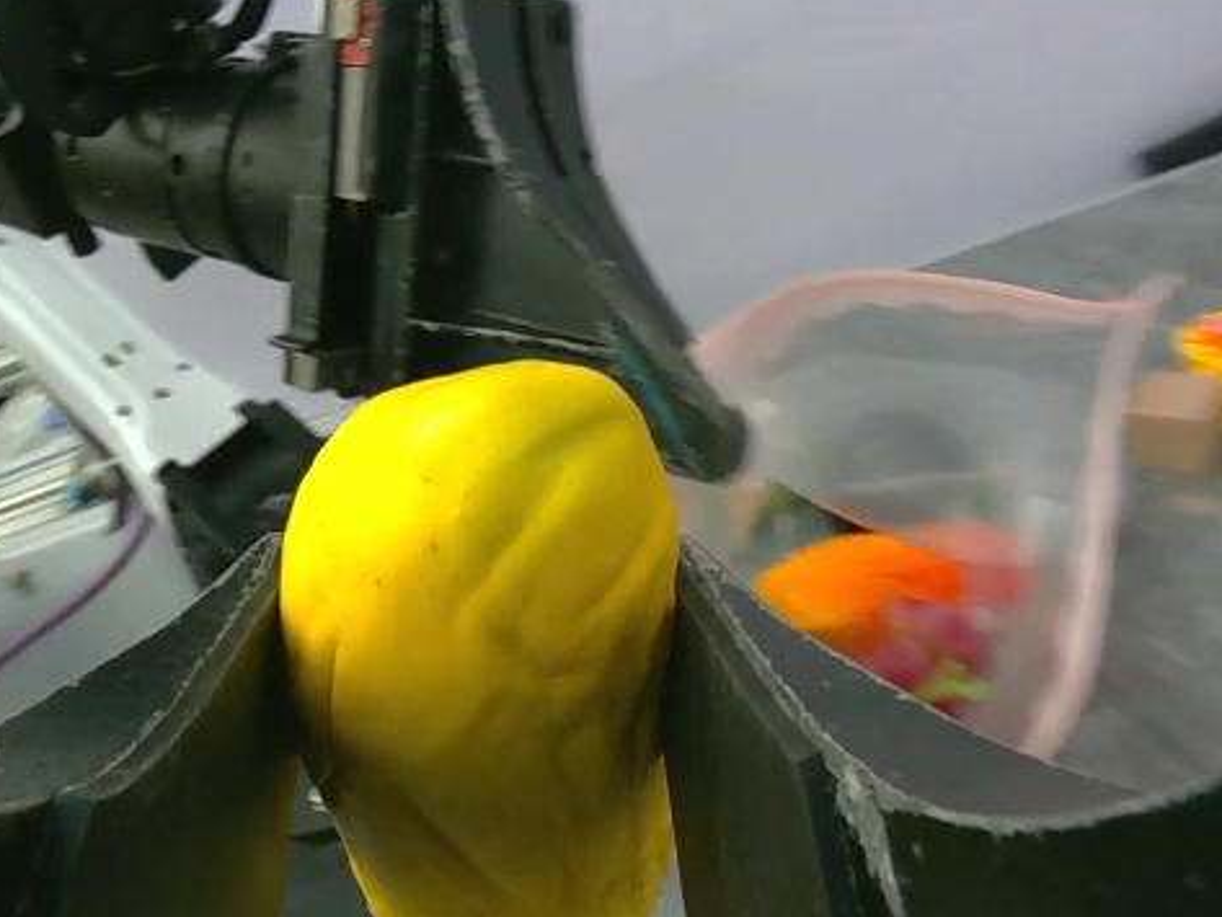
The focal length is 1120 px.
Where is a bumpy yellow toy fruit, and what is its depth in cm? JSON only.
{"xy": [479, 685], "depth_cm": 11.1}
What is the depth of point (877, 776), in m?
0.070
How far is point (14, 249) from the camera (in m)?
0.529
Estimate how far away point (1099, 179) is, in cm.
73.1
